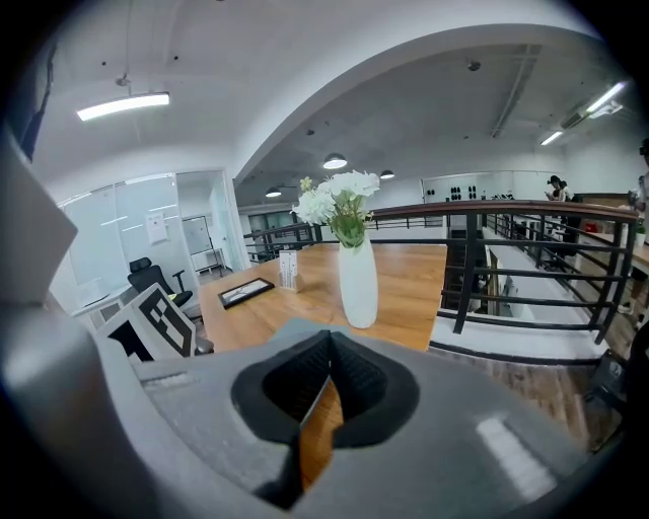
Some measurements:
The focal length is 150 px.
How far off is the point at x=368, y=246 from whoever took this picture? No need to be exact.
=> 27 cm.
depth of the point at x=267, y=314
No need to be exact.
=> 40 cm.
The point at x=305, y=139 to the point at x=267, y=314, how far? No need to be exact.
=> 425 cm.
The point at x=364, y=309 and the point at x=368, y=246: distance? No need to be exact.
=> 12 cm.
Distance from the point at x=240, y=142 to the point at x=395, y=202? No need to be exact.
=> 575 cm.
